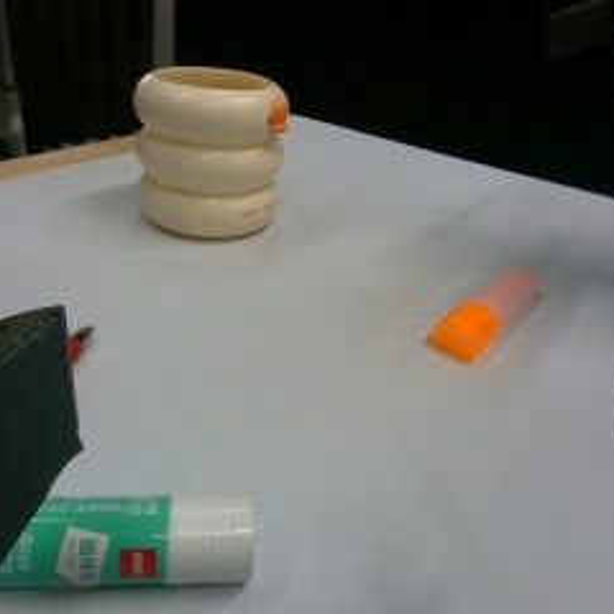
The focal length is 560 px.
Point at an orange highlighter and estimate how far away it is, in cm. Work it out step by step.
Location: (464, 331)
Edge pixels: (471, 297), (500, 326)
Size in pixels = sqrt((500 - 471)^2 + (326 - 297)^2) = 41 px
Real size ≈ 2.3 cm
Distance from the camera = focal length * real size / size in pixels = 560 * 2.3 / 41 = 31.4 cm
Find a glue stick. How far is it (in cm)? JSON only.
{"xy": [95, 541], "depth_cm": 15.8}
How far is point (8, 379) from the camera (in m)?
0.068
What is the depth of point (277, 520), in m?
0.197
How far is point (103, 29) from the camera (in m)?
2.357
